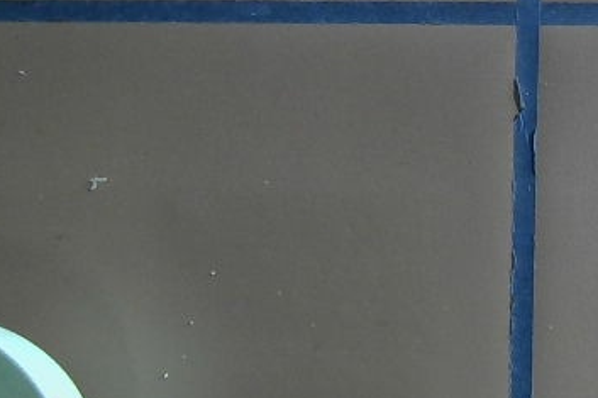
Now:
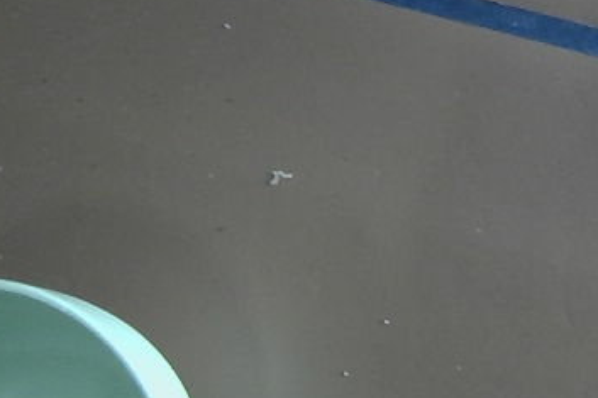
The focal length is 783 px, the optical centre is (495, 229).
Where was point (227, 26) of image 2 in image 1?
[22, 70]
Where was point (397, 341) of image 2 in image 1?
[225, 285]
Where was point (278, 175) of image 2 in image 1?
[95, 181]
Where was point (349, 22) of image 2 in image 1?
[121, 43]
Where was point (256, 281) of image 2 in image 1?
[100, 269]
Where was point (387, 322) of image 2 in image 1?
[213, 272]
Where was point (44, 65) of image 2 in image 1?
out of view
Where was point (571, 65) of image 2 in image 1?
[304, 34]
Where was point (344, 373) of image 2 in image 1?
[191, 321]
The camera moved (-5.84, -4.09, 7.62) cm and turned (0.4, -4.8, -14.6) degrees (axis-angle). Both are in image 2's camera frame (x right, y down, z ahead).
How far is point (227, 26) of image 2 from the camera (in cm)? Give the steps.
In image 1: (22, 70)
Lens distortion: small
With the camera's turn undone = (22, 70) rotated by (-0.4, 4.8, 14.6) degrees = (159, -19)
Parallax in x = 159 − 227 = -68 px
Pixels from centre = 159 − 495 = -336 px
Depth = (focal length × move right − pixels from centre × move ahead) ÷ parallax = (783 × (-5.84) − (-336) × 7.62) ÷ (-68) = (-4572.72 − (-2560.32)) ÷ (-68) = -2012.4 ÷ (-68) = 29.6 cm
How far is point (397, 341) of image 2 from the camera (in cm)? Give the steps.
In image 1: (225, 285)
Lens distortion: small
With the camera's turn undone = (225, 285) rotated by (-0.4, 4.8, 14.6) degrees = (290, 229)
Parallax in y = 229 − 341 = -112 px
Pixels from centre = 229 − 229 = 0 px
Depth = (focal length × move down − pixels from centre × move ahead) ÷ parallax = (783 × (-4.09) − 0 × 7.62) ÷ (-112) = (-3202.47 − 0) ÷ (-112) = -3202.47 ÷ (-112) = 28.6 cm
